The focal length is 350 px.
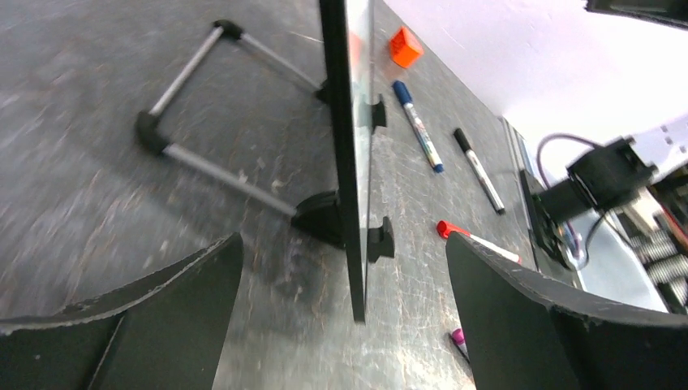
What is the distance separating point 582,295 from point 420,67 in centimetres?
56.7

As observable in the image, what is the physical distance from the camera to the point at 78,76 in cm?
18.1

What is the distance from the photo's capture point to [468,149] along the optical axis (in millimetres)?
497

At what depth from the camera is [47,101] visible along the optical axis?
0.165 metres

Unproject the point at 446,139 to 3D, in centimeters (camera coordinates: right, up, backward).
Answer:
(13.3, 7.9, -48.3)

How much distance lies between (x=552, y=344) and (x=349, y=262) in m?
0.077

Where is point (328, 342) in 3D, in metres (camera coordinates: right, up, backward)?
(-0.012, -0.080, -0.194)

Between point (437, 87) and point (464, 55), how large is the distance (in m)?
0.200

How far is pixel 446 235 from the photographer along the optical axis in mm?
332

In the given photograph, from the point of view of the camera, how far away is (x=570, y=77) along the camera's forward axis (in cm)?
72.2

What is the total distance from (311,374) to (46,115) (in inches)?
6.95

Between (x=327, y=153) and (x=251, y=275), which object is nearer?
(x=251, y=275)

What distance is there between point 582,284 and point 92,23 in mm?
637

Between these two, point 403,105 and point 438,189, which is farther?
point 403,105

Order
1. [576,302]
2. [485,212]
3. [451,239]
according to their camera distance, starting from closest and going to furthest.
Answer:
[576,302]
[451,239]
[485,212]

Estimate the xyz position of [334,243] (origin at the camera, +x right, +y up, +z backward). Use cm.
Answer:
(-1.0, -3.1, -23.3)

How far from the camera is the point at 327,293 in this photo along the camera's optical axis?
212 mm

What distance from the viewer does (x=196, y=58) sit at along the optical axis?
24.3cm

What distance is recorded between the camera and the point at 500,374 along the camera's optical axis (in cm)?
9.7

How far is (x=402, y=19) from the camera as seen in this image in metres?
0.707

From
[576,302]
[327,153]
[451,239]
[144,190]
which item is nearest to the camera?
[576,302]

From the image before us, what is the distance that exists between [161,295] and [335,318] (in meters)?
0.137
